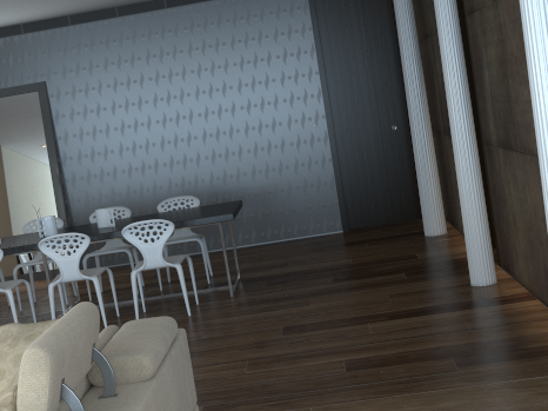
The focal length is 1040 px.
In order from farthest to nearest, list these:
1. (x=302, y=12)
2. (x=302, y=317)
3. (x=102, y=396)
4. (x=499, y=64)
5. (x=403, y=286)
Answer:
1. (x=302, y=12)
2. (x=403, y=286)
3. (x=302, y=317)
4. (x=499, y=64)
5. (x=102, y=396)

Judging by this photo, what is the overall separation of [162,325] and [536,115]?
195 cm

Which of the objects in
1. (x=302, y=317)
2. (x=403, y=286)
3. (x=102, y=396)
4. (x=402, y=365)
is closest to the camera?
(x=102, y=396)

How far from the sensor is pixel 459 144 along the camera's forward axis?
7.78m

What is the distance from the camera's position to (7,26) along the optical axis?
12.1 metres

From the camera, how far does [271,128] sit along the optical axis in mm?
12124

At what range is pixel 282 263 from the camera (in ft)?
34.5

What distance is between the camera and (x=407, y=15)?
10587 mm

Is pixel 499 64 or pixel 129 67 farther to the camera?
pixel 129 67

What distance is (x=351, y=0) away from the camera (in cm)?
1204

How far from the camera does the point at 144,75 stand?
477 inches

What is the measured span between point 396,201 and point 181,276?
4437 mm

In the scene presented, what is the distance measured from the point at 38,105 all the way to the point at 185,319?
4.82 metres

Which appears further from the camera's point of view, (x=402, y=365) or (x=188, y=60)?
(x=188, y=60)

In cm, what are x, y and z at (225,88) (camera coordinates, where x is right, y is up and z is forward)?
(-57, 135, 1209)

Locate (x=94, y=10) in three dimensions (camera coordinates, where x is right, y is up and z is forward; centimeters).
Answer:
(-208, 226, 1204)

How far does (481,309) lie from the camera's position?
7.09m

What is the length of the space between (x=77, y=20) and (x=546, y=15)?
8.20 m

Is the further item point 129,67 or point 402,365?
point 129,67

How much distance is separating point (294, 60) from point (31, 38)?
122 inches

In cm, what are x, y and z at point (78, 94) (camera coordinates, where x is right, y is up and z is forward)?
(-230, 130, 1215)

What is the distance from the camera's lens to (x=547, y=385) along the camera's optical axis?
519cm

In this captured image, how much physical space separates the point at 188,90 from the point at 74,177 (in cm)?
170
